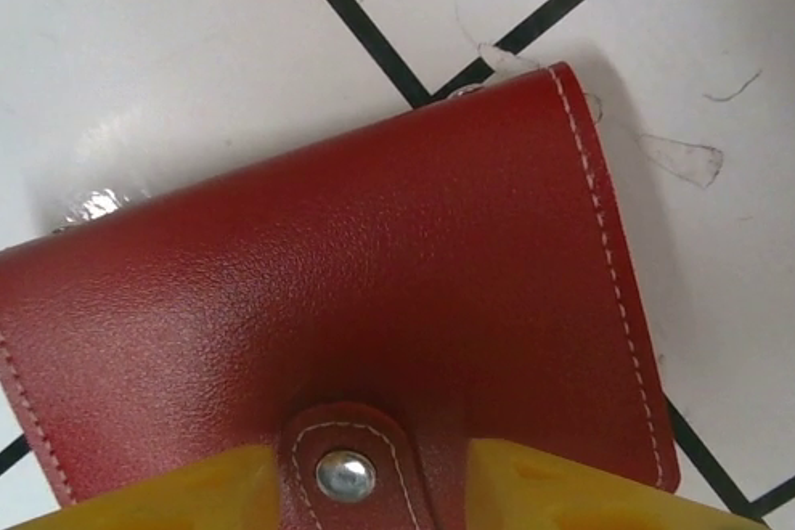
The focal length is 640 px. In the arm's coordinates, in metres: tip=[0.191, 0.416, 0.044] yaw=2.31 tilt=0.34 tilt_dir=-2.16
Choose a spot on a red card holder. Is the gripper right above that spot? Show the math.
Red card holder: at (325, 251)
Spot straight below the gripper: (373, 451)
Gap right in the picture ≈ -0.006 m
Gap up in the picture ≈ 0.032 m
Picture right, in the arm's axes = (cos(yaw), sin(yaw)) = (cos(2.31), sin(2.31)) = (-0.674, 0.739)
Picture up, in the arm's axes = (-sin(yaw), cos(yaw)) = (-0.739, -0.674)
Move = gap right × picture right + gap up × picture up = -0.006 × (-0.674, 0.739) + 0.032 × (-0.739, -0.674) = (-0.020, -0.026) m
Target = tip + move = (0.191, 0.416) + (-0.020, -0.026) = (0.171, 0.390) m
Length of the move = √((-0.020)² + (-0.026)²) = 0.033 m
Lined up (within 0.02 m)? 0.033 ≥ 0.02, so no
